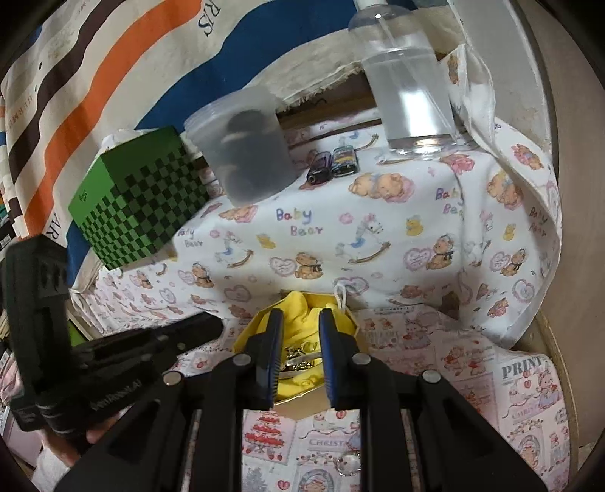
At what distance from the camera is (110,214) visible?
0.654 ft

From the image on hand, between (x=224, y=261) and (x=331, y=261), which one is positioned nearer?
(x=331, y=261)

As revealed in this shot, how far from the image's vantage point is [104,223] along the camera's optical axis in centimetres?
21.0

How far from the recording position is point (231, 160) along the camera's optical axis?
191 mm

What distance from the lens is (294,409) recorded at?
0.150 m

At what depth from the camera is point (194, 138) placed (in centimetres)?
18.2

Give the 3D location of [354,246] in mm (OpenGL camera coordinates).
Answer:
(44, 7, -188)

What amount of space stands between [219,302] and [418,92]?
32.0 centimetres

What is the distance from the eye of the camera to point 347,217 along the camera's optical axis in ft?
0.578

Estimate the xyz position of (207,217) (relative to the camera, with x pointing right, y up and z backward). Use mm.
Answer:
(-101, 41, -233)

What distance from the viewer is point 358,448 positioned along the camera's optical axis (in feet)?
0.402

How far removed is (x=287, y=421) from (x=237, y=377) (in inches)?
5.46

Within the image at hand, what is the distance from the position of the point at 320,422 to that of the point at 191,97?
0.375 meters

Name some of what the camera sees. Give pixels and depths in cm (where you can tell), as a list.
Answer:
- silver ring (303,361)
- small clear bead (348,464)
- green checkered box (140,212): 20.3 cm
- cloudy plastic tub (246,151): 18.6 cm
- clear pump bottle (408,95)

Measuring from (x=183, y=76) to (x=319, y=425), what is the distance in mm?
399

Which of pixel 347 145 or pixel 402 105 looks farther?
pixel 347 145

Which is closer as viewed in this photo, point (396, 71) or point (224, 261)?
point (396, 71)

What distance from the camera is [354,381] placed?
7.2 cm
